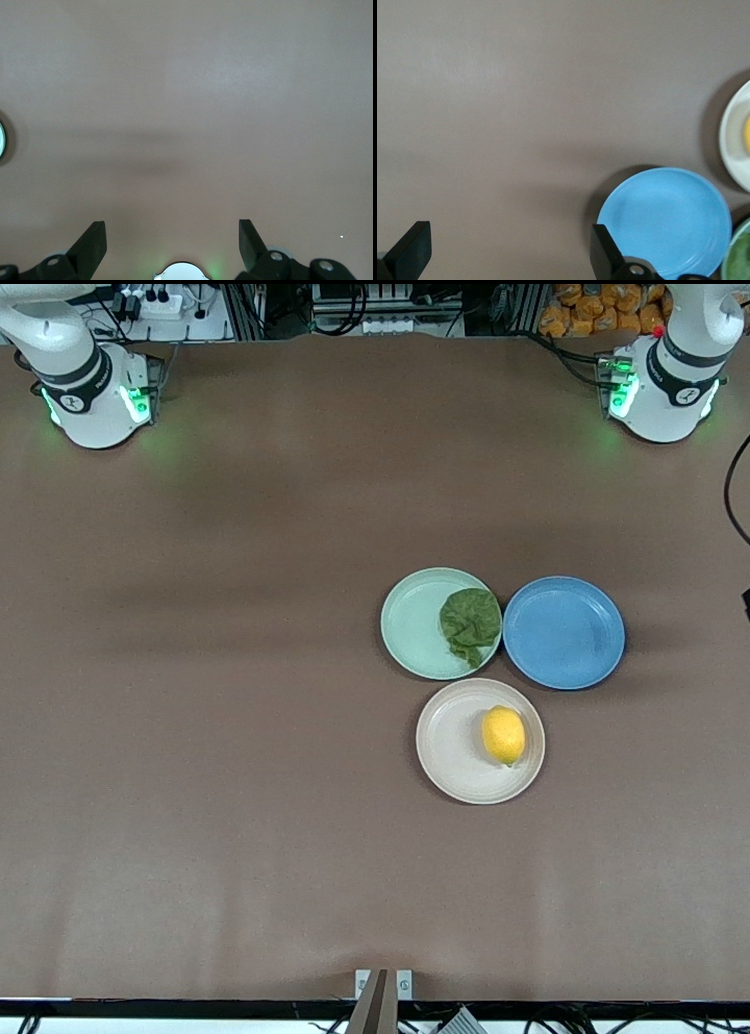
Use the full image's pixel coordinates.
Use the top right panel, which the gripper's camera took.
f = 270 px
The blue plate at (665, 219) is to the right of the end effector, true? yes
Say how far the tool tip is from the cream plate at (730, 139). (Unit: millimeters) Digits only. 388
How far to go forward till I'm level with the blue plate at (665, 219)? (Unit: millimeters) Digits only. 246
